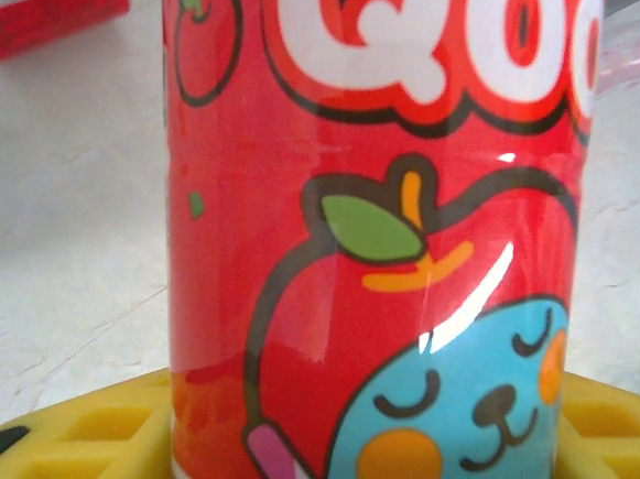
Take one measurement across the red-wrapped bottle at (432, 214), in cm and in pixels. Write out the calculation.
Physical size ≈ 5.3 cm
Endpoints: (170, 214), (577, 214)
Size in the image = 577 − 170 = 407 px
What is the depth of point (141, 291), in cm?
22.1
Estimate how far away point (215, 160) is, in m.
0.05
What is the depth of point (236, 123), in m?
0.05
